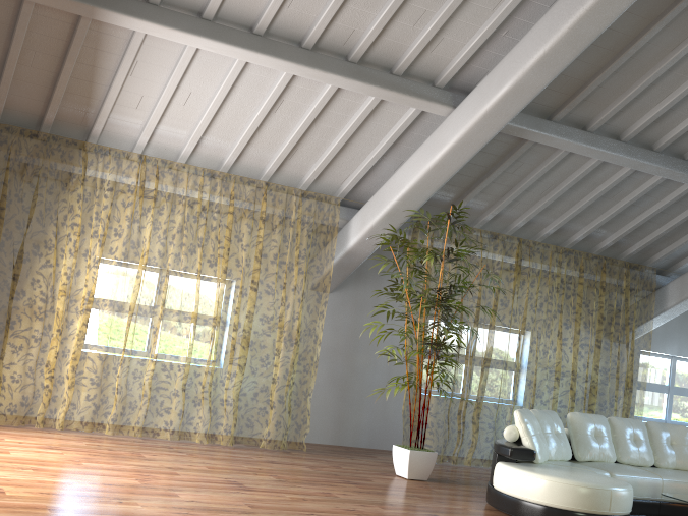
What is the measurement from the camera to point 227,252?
20.5 meters

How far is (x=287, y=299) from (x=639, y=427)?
668cm

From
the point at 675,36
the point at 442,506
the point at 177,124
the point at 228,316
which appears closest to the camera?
the point at 442,506

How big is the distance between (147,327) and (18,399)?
2.41 metres

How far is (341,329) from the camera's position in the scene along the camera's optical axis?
33.1 ft

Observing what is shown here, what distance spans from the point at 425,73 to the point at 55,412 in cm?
945

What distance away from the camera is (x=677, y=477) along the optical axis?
311 inches

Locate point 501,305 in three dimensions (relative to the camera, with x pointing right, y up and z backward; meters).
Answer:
(2.52, -0.77, -14.55)

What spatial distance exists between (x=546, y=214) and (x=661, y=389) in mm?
3872

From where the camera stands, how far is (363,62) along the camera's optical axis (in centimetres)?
761

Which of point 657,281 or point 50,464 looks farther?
point 657,281

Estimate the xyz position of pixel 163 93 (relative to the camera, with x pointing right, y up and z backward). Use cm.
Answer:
(-155, 141, -766)

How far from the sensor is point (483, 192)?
31.3ft

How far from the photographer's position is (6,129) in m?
15.5

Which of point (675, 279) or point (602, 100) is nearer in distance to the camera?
point (602, 100)

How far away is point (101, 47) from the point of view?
284 inches

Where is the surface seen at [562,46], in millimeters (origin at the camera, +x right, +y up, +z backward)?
(1633, 1585, -6773)

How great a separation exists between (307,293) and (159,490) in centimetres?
811

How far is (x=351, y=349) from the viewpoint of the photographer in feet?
33.3

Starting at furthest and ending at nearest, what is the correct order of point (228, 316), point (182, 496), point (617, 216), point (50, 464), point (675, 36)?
point (228, 316) → point (617, 216) → point (675, 36) → point (50, 464) → point (182, 496)

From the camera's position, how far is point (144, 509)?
16.8 feet

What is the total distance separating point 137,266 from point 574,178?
798cm

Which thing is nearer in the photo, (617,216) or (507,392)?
(617,216)
